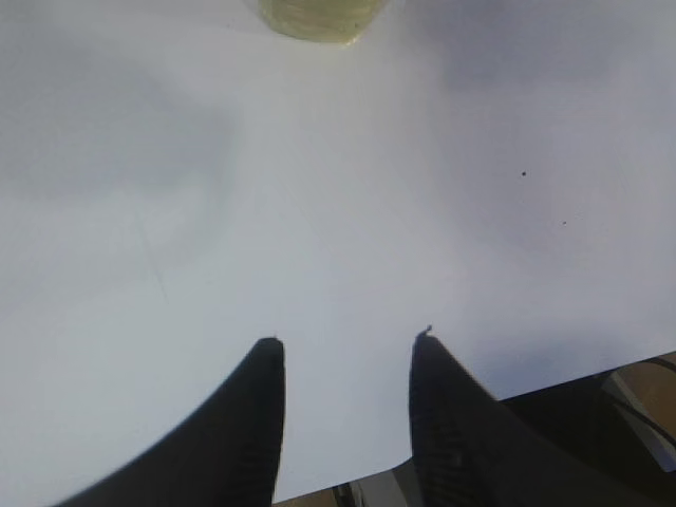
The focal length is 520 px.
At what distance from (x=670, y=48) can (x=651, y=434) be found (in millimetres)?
413

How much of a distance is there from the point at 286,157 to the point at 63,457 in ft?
0.713

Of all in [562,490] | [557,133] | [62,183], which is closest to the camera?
[562,490]

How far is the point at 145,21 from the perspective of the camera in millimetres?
277

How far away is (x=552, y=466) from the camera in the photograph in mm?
70

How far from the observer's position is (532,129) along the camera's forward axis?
1.023 ft

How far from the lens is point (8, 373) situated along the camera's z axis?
0.966 feet

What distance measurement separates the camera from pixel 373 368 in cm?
32.1

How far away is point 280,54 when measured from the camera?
0.288 meters

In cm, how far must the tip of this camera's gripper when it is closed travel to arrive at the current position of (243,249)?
19.0

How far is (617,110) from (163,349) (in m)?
0.305

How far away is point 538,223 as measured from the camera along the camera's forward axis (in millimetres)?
321

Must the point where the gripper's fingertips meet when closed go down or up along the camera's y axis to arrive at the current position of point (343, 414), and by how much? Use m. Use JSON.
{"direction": "down", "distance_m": 0.079}

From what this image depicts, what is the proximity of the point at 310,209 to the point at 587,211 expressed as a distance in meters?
0.172

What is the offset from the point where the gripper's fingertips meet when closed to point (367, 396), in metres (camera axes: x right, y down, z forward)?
(0.015, 0.068, 0.203)

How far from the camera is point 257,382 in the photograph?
95 mm

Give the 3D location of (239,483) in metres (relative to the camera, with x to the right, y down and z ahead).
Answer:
(-0.014, 0.035, 0.074)

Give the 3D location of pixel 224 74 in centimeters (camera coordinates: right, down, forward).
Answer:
(-6.3, -8.9, 28.6)

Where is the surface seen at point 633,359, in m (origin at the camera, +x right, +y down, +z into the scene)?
(0.193, 0.080, 0.343)

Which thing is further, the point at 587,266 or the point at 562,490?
the point at 587,266

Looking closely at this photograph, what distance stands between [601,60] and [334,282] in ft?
0.676

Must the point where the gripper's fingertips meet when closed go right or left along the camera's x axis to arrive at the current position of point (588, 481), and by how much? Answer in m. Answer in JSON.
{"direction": "right", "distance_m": 0.029}

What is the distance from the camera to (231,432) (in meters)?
0.079

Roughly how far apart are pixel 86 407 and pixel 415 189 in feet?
0.752

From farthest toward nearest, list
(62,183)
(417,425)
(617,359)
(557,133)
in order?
(617,359), (557,133), (62,183), (417,425)

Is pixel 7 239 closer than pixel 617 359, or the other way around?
pixel 7 239

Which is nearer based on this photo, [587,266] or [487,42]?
[487,42]
